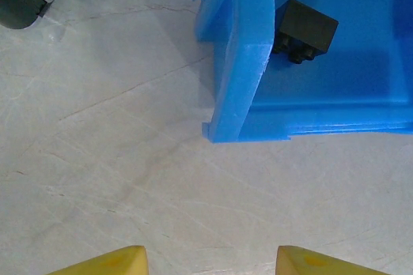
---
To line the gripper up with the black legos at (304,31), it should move 5.3 cm to the right and 5.4 cm up.
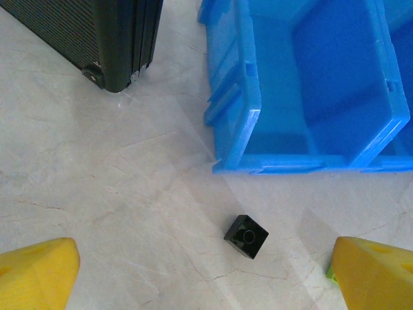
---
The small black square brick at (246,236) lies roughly 17.4 cm from the fingertips.
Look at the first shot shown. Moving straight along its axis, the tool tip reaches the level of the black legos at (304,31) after 11.5 cm.
